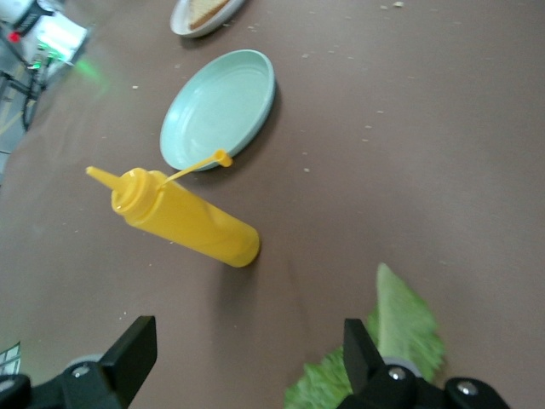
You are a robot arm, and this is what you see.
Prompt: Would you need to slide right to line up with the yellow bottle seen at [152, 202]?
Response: no

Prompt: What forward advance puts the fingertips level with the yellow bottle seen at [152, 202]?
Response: 8.9 cm or so.

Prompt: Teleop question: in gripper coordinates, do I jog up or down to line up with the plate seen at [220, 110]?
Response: You'd move up.

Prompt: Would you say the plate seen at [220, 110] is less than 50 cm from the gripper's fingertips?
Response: yes

